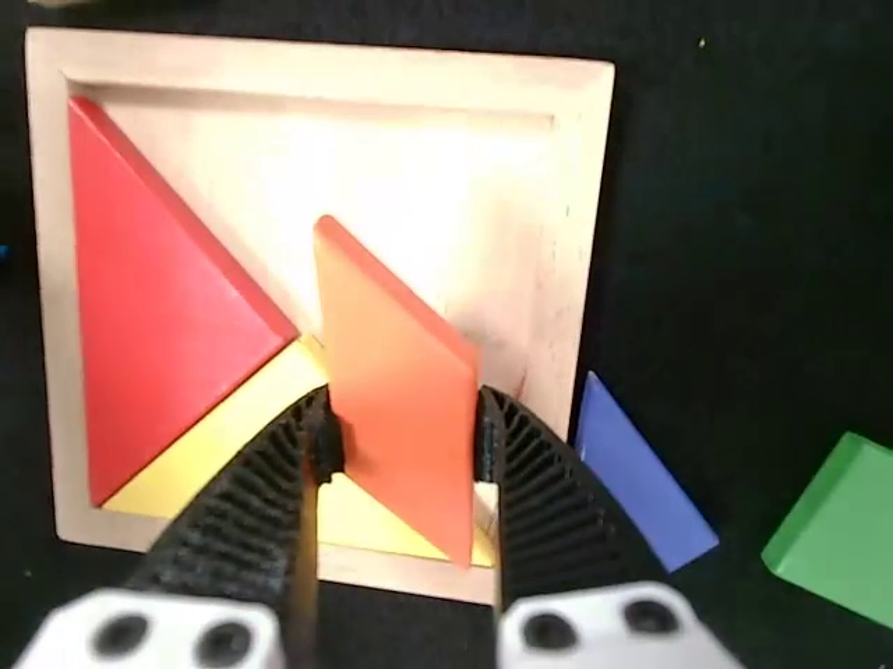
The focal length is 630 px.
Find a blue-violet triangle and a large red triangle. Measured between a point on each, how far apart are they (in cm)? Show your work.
Blue-violet triangle: at (635, 473), depth ~ 14.5 cm
Large red triangle: at (154, 321), depth ~ 14.7 cm
Gap across the image ~ 11.6 cm
Depth gap = 14.7 - 14.5 = 0.2 cm
Distance = sqrt(gap across the image**2 + depth gap**2) = sqrt(11.6**2 + 0.2**2) = 11.6 cm
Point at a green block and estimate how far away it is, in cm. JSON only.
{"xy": [837, 538], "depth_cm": 13.9}
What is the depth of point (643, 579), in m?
0.083
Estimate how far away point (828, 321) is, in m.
0.137
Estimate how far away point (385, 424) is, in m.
0.123
